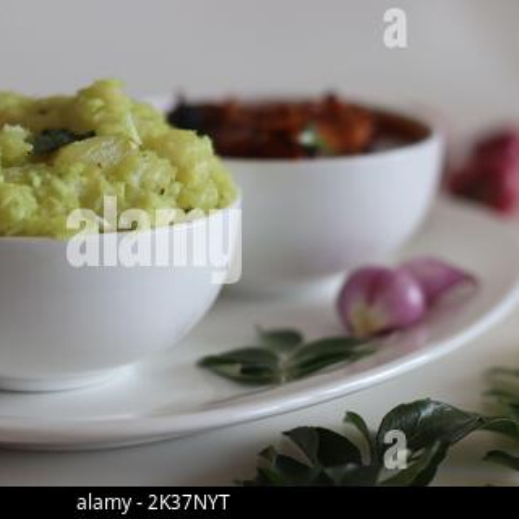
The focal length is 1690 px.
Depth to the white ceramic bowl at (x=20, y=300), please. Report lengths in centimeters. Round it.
46cm.
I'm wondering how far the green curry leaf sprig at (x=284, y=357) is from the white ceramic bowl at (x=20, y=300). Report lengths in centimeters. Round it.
11cm.
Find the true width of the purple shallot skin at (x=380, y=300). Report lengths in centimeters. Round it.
3cm.
